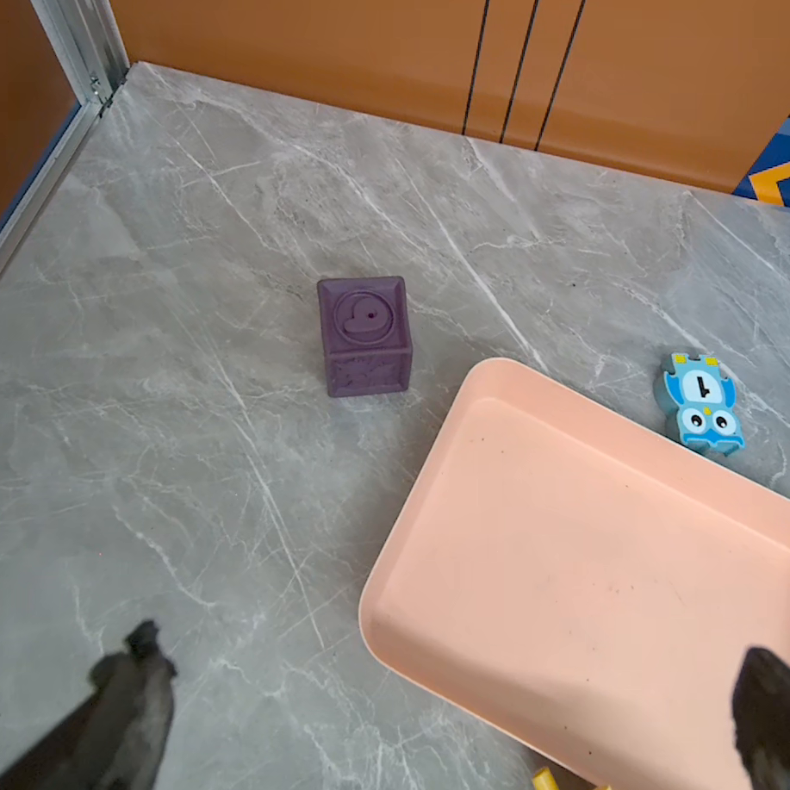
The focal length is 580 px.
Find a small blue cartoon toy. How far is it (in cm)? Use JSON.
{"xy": [692, 388], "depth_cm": 41.5}
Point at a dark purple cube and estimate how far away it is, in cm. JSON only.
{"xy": [364, 306], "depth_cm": 36.6}
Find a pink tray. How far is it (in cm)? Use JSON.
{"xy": [588, 568], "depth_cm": 36.3}
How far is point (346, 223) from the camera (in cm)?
46.2
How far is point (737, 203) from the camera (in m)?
0.541
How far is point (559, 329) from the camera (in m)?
0.444
